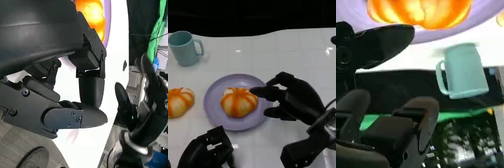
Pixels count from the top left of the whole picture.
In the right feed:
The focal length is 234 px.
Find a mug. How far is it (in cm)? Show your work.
Pixel: (461, 70)
Edges: (436, 77), (482, 66)
Size in the image = sqrt((482 - 436)**2 + (77 - 66)**2) = 47 px
True size ~ 9.3 cm
Depth = focal length * true size / size in the image = 234 * 9.3 / 47 = 46.3 cm
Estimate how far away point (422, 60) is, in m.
0.53
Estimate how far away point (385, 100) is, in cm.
83.9
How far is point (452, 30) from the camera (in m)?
0.32
